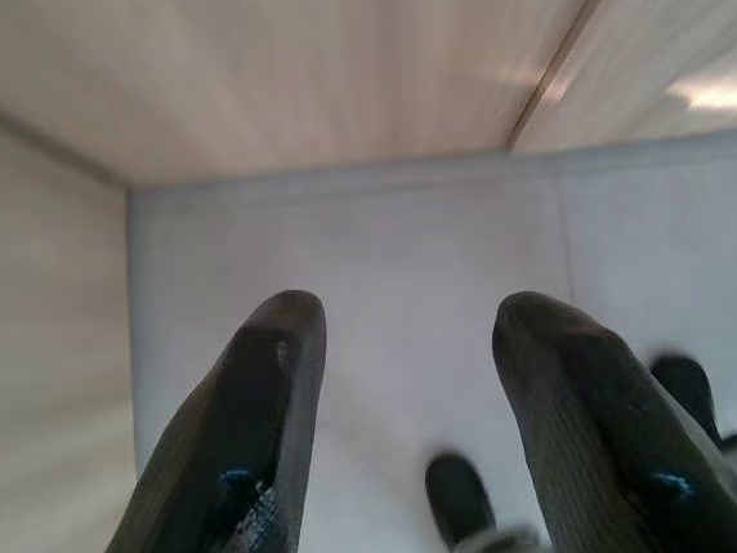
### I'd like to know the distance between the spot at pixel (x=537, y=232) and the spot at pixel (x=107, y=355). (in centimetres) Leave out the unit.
54.2

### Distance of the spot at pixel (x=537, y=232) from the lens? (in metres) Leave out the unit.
0.678

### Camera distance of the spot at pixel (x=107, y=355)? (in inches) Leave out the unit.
23.7

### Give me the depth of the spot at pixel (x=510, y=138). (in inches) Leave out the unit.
25.7

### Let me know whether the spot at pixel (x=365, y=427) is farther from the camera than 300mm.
yes

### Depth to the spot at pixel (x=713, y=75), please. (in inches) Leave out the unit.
20.1

